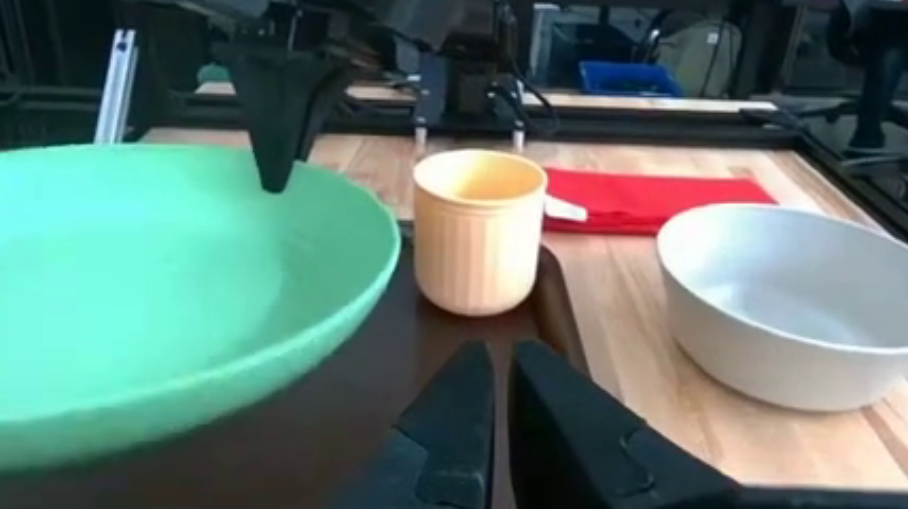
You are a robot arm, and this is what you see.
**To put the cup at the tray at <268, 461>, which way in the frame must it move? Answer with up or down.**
down

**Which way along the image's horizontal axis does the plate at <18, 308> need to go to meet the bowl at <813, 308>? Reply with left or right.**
right

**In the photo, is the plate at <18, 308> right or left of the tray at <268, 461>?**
left

